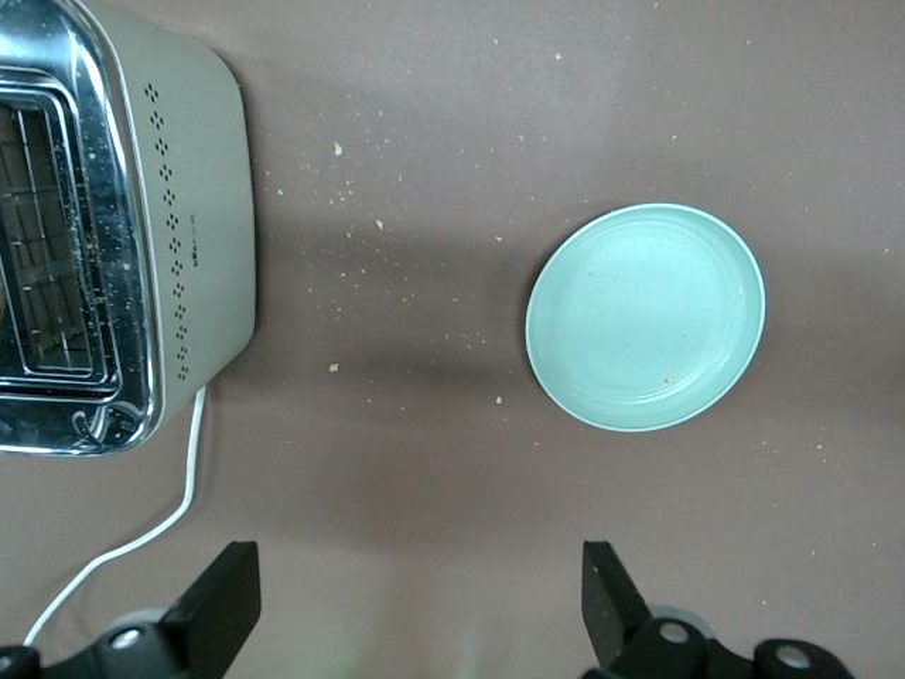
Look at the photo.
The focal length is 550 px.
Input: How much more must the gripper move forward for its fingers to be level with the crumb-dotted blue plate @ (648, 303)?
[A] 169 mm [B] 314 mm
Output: [B]
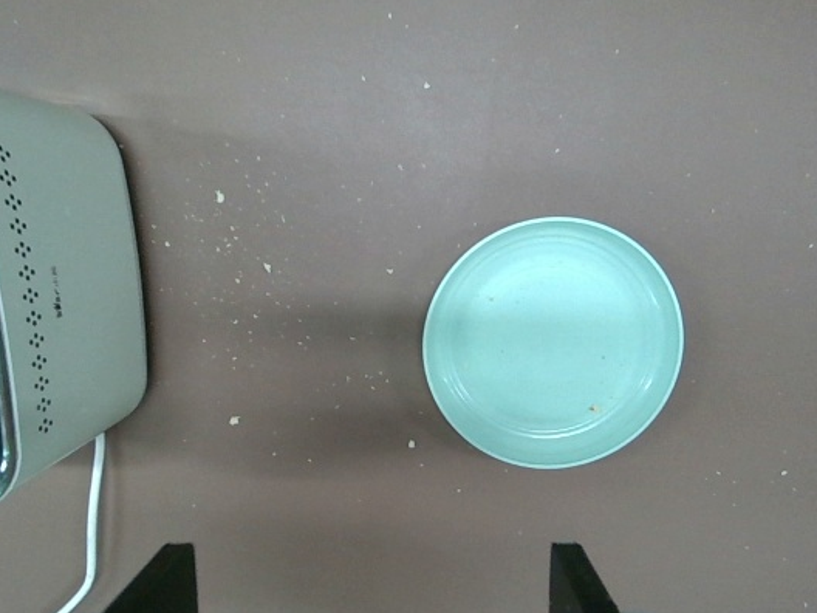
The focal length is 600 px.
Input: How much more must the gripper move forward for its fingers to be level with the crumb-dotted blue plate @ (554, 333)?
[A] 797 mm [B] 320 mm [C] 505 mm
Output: [B]
